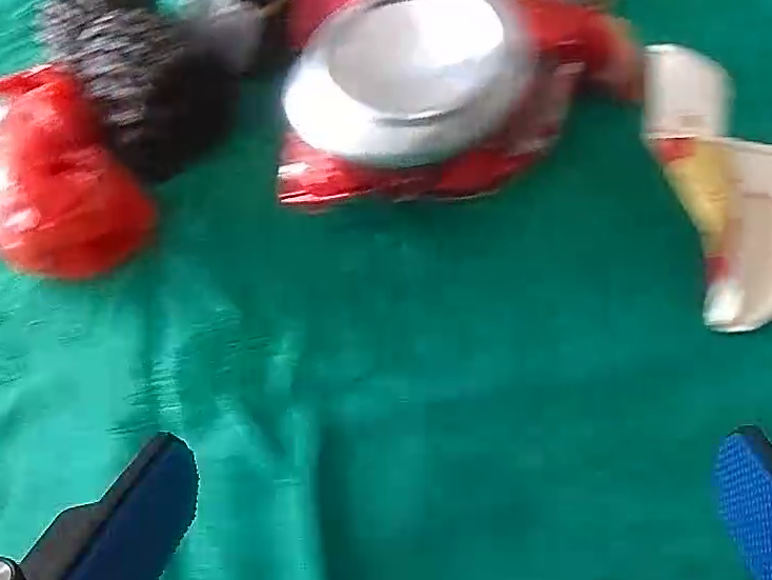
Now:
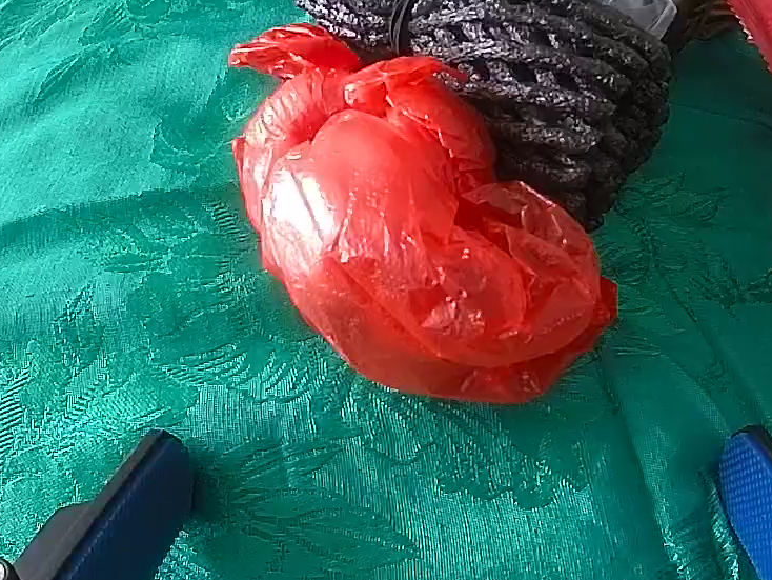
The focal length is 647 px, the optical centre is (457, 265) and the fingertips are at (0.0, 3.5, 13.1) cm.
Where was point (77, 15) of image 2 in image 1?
out of view
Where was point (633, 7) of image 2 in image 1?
[217, 22]
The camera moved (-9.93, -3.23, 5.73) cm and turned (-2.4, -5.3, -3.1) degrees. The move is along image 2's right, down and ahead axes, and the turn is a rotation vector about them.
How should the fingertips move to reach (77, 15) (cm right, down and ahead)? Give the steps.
Same point in image 1: out of view, so can't triangulate
Estimated depth ~ 20.2 cm
Right of the camera ~ -14.5 cm
Down from the camera ~ -9.5 cm
From the fingertips = (right, down, depth) - fingertips = (-14.5, -9.5, 20.2) - (0.0, 3.5, 13.1) = (-14.5, -13.0, 7.1) cm
Between the fingers? no
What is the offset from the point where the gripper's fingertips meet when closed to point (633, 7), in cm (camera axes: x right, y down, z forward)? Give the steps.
Same point in image 1: (217, 22)
Lens distortion: too large to triangulate
Estimated depth ~ 14.6 cm
Right of the camera ~ 4.3 cm
Down from the camera ~ -6.3 cm
From the fingertips = (right, down, depth) - fingertips = (4.3, -6.3, 14.6) - (0.0, 3.5, 13.1) = (4.3, -9.8, 1.5) cm
Between the fingers? no
